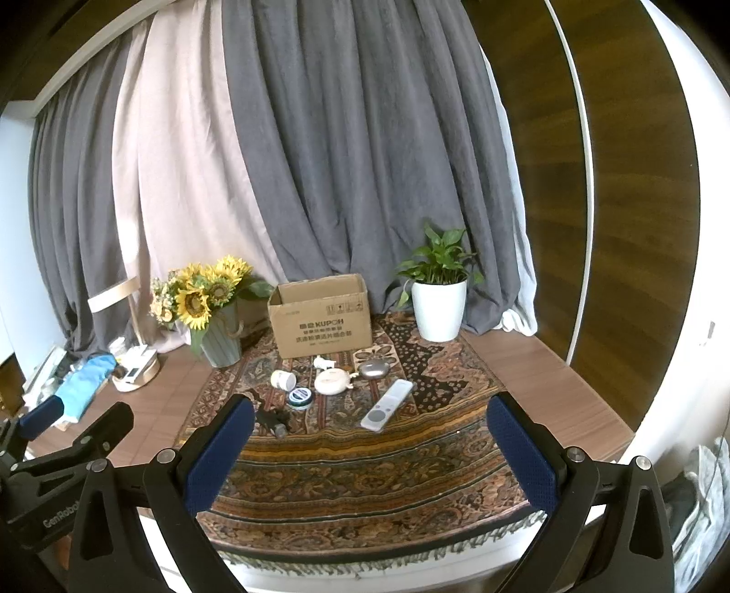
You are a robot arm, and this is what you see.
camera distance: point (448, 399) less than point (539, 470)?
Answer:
No
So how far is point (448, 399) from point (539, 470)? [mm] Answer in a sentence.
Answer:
The straight-line distance between point (448, 399) and point (539, 470) is 444 mm.
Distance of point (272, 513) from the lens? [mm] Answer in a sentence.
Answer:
Along the camera's viewing axis, point (272, 513) is 294 mm out.
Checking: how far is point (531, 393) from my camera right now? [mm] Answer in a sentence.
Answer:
Measured from the camera, point (531, 393) is 454 mm away.
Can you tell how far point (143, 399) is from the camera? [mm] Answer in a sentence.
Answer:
The photo places point (143, 399) at a depth of 523 mm.
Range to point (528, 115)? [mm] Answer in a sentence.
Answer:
Point (528, 115) lies at roughly 453 mm from the camera.
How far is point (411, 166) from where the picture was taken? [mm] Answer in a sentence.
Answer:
Point (411, 166) has a depth from the camera of 609 mm.
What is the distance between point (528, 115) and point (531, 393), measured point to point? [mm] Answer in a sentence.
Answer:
Point (531, 393) lies at a distance from point (528, 115) of about 615 mm.
